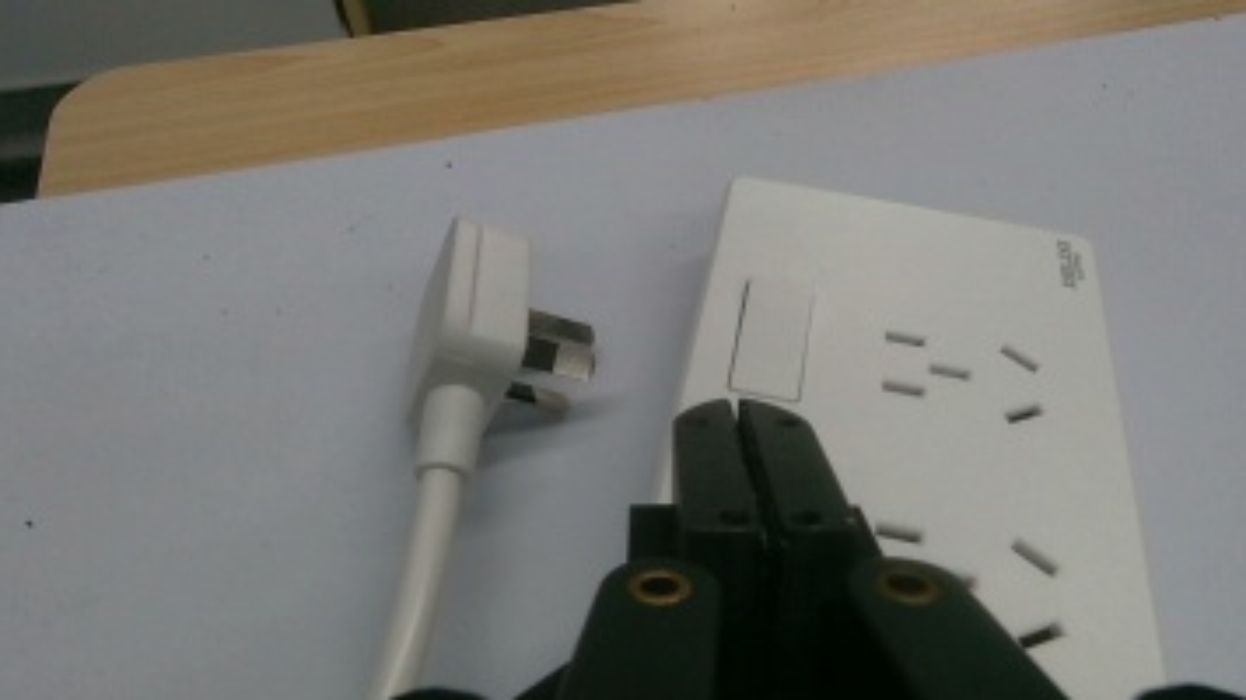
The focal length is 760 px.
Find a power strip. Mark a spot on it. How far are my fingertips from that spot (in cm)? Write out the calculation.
Where the fingertips would meet: pixel (719, 470), depth ≈ 11.4 cm
Power strip: pixel (904, 320), depth ≈ 15.7 cm
Ahead = object depth - fingertip depth = 15.7 - 11.4 = 4.3 cm
Right of the fingertips ≈ 4.2 cm
Down from the fingertips ≈ -2.8 cm
Total distance = √(ahead² + right² + down²) = √(4.3² + 4.2² + (-2.8)²) = 6.6 cm
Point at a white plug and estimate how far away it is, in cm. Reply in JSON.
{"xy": [488, 337], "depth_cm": 13.9}
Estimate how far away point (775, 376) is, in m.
0.15
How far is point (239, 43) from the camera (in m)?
1.13
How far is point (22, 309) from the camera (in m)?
0.18
